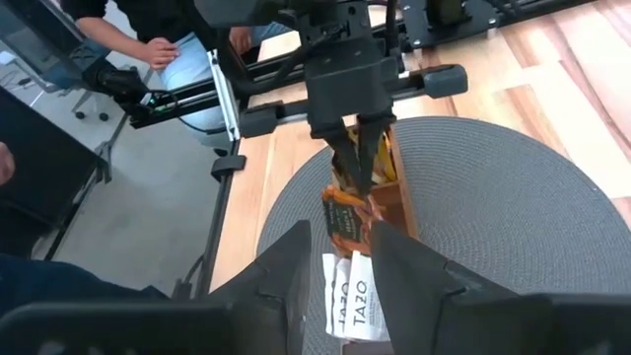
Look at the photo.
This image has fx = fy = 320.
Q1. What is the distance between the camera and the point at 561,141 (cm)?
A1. 34.8 cm or so.

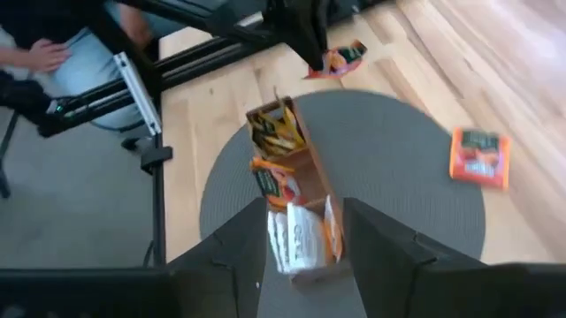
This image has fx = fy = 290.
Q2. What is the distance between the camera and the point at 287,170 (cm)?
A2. 38.4 cm or so.

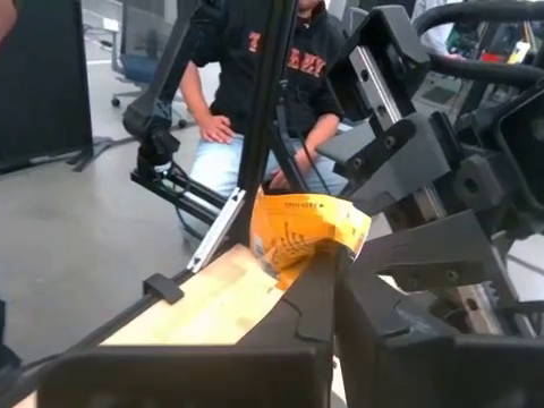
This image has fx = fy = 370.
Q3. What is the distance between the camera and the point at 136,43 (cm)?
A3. 288.7 cm or so.

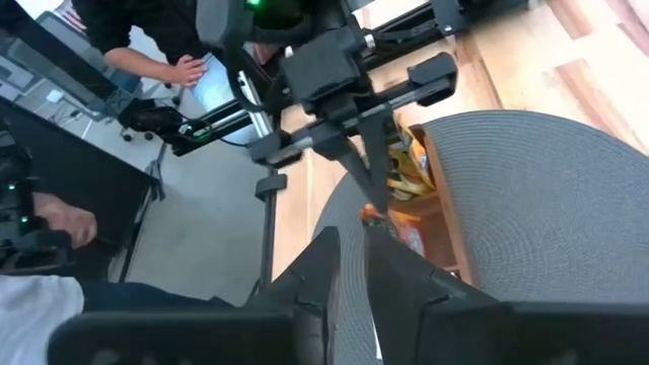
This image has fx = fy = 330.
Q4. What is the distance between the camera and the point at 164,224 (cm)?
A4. 209.8 cm or so.

